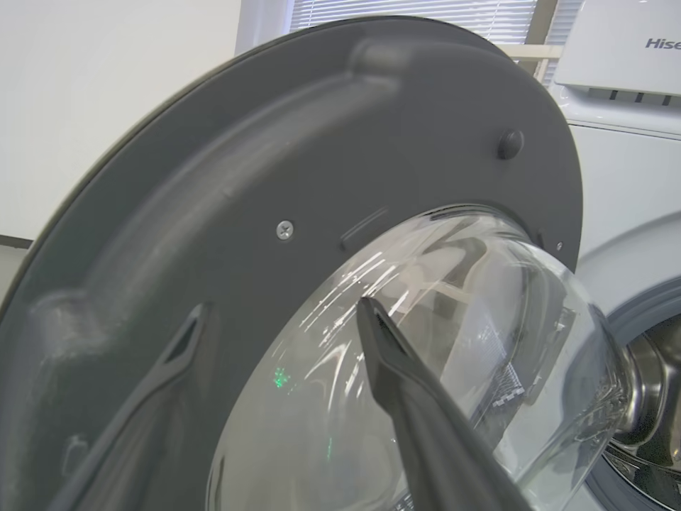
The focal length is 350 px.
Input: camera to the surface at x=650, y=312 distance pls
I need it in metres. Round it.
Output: Roughly 0.34 m.
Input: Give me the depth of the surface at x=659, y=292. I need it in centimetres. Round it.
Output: Roughly 34 cm.
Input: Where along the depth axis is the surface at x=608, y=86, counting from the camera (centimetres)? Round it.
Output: Roughly 34 cm.
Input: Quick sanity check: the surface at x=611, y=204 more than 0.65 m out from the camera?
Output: No.
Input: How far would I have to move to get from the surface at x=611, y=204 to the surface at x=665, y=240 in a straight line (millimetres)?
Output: Roughly 52 mm.
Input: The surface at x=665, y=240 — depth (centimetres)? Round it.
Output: Roughly 33 cm.
